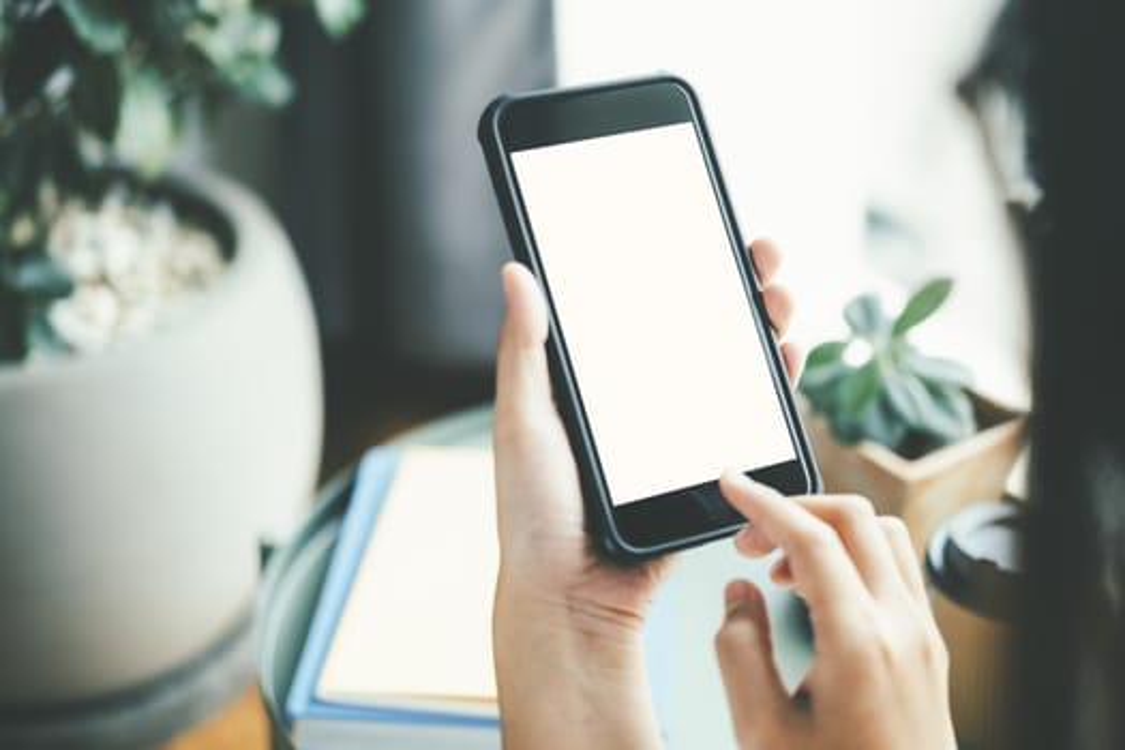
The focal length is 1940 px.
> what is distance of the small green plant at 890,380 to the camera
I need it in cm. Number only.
73.7
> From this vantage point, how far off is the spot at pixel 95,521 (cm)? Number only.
91.7
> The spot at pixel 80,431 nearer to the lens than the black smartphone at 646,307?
Nope.
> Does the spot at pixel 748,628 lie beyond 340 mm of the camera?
Yep.
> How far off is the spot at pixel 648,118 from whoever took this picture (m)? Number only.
0.644
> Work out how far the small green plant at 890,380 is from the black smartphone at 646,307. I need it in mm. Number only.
144
